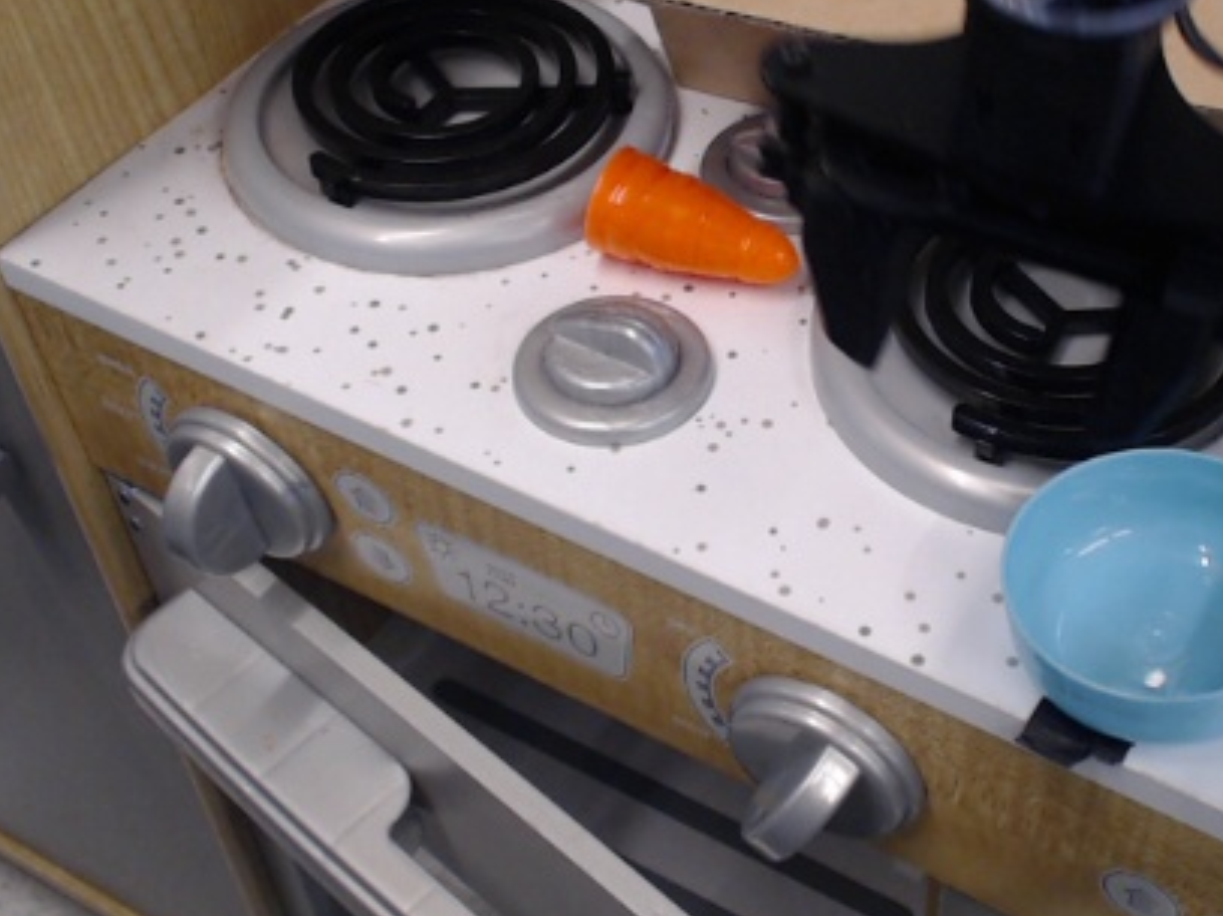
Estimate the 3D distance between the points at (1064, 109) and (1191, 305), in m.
0.045
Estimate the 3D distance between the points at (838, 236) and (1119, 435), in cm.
6.9
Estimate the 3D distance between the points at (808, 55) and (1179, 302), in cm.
7.9
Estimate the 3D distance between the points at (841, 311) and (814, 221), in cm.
2.6
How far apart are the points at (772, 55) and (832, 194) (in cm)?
2.7
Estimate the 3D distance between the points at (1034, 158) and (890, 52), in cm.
3.8
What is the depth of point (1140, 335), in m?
0.329
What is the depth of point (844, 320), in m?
0.357
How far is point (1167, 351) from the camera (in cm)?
33.0
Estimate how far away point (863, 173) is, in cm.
33.4
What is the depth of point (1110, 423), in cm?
35.4
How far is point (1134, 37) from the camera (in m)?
0.275
